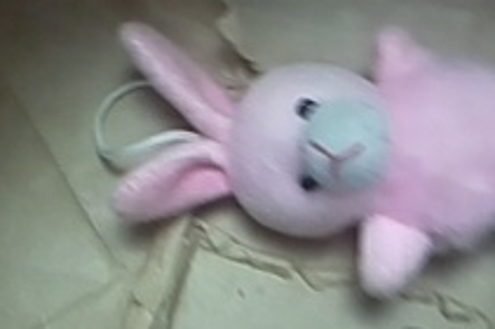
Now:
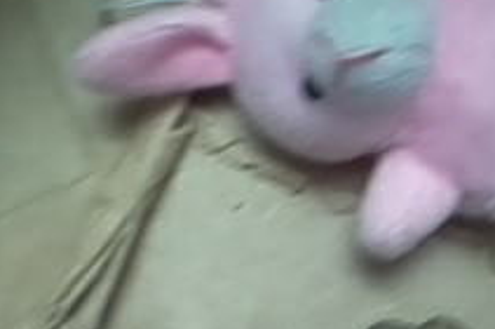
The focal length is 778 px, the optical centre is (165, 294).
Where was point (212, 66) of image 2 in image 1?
[213, 183]
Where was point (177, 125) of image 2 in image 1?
[186, 234]
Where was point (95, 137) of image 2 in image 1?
[118, 250]
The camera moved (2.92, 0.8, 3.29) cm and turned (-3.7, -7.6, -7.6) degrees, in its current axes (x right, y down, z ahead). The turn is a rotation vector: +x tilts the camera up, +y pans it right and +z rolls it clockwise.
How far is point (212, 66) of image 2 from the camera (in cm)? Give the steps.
In image 1: (213, 183)
Lens distortion: small
Corrected for the turn = (213, 183) rotated by (3.7, 7.6, 7.6) degrees = (337, 143)
Shift in x = 337 − 212 = 125 px
Pixels from centre = 337 − 165 = 172 px
Depth = (focal length × move right − pixels from centre × move ahead) / shift = (778 × 2.92 − 172 × 3.29) / 125 = (2271.76 − 565.88) / 125 = 1705.88 / 125 = 13.6 cm
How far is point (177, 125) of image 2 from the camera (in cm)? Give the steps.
In image 1: (186, 234)
Lens distortion: small
Corrected for the turn = (186, 234) rotated by (3.7, 7.6, 7.6) degrees = (302, 192)
Shift in x = 302 − 177 = 125 px
Pixels from centre = 302 − 165 = 137 px
Depth = (focal length × move right − pixels from centre × move ahead) / shift = (778 × 2.92 − 137 × 3.29) / 125 = (2271.76 − 450.73) / 125 = 1821.03 / 125 = 14.6 cm
